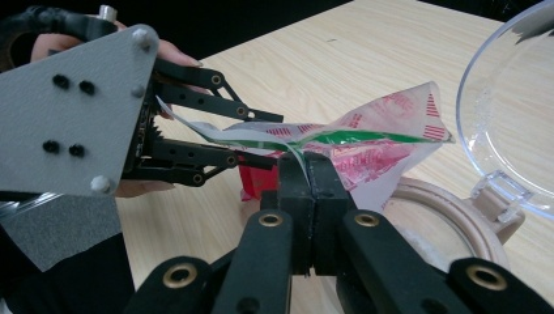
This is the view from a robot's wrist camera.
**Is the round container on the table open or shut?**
It is open, with its clear lid swung back.

**Please tell me the depth of the surface at (99, 300) as seen from the camera. Measure in mm. No need to be exact.**
338 millimetres

**I'd like the distance from the camera to the surface at (152, 245). Measure in mm. No need to be exact.**
253 millimetres

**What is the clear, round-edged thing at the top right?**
It looks like a transparent, hinged lid.

**Which is farther away in this picture, the surface at (205, 192) or the surface at (501, 13)?**
the surface at (501, 13)

**Estimate the camera's range to the round pale container near (446, 216). Measure in mm. No need to be exact.**
139 millimetres

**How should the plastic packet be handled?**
Grip it gently by its edge, since thin plastic can tear and spill what's inside.

